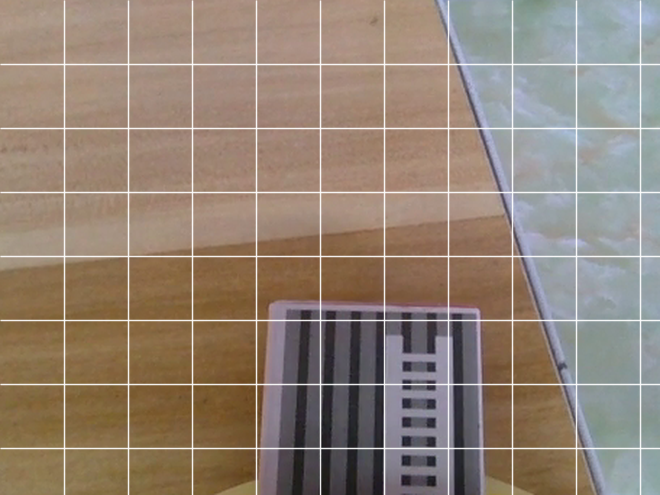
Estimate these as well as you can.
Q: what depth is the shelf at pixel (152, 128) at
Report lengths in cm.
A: Around 14.5 cm
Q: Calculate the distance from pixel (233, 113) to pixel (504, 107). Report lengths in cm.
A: Around 26.6 cm
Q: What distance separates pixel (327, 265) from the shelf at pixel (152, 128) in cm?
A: Around 5.9 cm
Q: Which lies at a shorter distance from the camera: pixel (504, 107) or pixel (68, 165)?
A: Pixel (68, 165)
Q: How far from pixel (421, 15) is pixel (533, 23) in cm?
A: Around 28.6 cm
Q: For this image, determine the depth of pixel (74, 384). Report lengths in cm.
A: Around 11.1 cm
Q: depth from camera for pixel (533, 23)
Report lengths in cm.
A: Around 40.9 cm
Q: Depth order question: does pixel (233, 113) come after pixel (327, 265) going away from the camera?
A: Yes
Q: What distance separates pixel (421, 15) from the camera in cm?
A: Around 16.7 cm
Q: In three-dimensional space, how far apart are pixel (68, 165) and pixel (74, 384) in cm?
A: Around 5.5 cm
